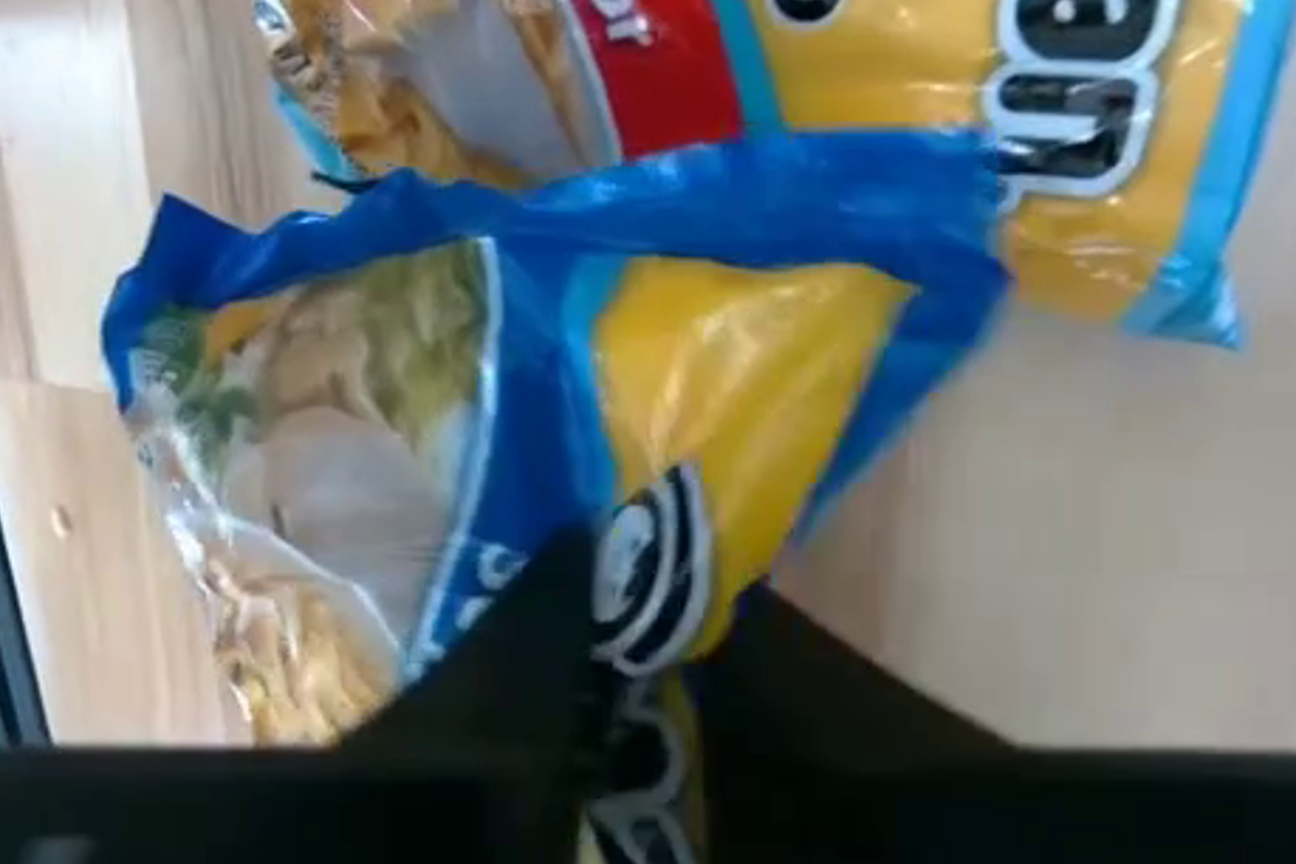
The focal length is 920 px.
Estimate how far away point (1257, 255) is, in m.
0.10
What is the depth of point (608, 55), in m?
0.09
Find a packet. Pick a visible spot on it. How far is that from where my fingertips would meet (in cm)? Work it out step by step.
Where the fingertips would meet: pixel (618, 566), depth ≈ 10.9 cm
Packet: pixel (518, 38), depth ≈ 9.0 cm
Ahead = object depth - fingertip depth = 9.0 - 10.9 = -1.9 cm
Right of the fingertips ≈ -1.2 cm
Down from the fingertips ≈ -5.6 cm
Distance = √(ahead² + right² + down²) = √((-1.9)² + (-1.2)² + (-5.6)²) = 6.0 cm
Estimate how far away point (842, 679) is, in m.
0.07
